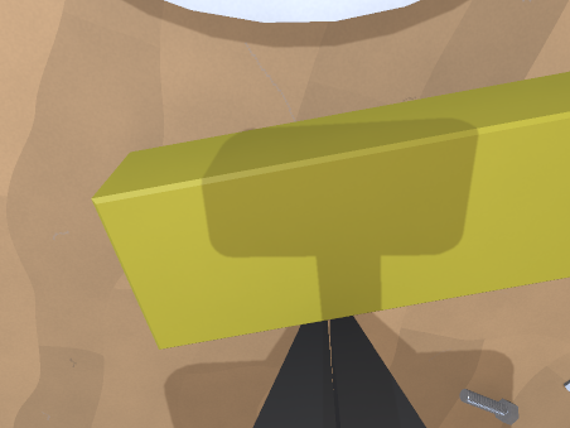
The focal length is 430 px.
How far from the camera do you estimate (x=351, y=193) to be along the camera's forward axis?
0.09m

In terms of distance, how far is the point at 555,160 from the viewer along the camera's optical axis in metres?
0.09

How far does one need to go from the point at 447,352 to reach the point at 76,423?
14.0 cm

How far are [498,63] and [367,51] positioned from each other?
34 millimetres

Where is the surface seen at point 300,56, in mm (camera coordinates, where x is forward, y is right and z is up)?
(106, 4, 39)

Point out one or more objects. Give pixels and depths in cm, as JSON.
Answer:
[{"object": "bolt", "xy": [497, 407], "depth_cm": 16.2}, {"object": "block", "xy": [402, 202], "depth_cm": 9.2}]

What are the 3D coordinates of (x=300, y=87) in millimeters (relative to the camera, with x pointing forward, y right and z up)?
(109, 4, 32)

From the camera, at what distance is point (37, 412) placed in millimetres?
162

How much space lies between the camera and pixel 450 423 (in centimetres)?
17.4

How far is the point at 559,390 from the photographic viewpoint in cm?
16.7

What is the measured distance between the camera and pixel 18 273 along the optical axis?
13.3cm

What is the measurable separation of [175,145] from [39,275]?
0.06m

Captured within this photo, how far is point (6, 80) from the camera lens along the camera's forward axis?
0.11 m

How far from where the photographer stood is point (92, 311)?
0.462ft
